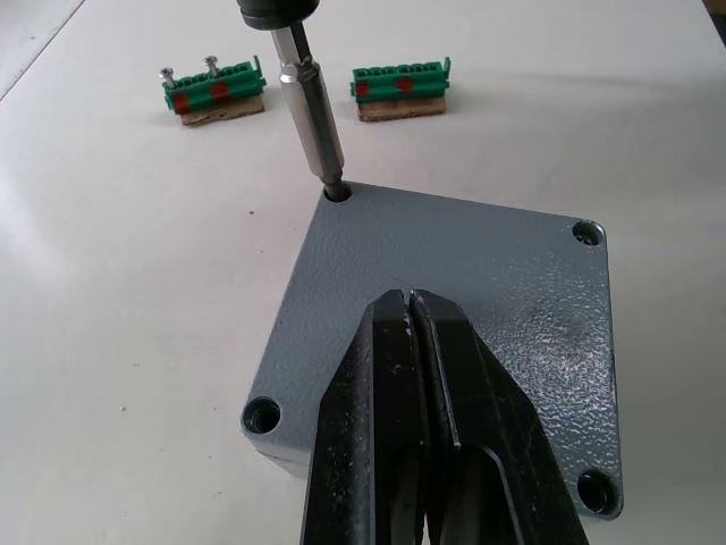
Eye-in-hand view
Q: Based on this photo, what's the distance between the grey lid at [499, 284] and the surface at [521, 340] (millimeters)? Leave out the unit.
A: 15
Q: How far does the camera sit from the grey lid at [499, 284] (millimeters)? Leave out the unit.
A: 109
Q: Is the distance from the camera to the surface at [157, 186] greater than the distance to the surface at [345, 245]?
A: yes
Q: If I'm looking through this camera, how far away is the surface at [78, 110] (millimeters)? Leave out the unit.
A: 239
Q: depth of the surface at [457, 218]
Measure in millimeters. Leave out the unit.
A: 125
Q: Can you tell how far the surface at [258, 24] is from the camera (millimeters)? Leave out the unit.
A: 88
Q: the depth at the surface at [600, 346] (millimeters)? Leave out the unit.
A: 105
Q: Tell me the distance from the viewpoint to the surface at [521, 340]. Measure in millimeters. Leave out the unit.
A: 102
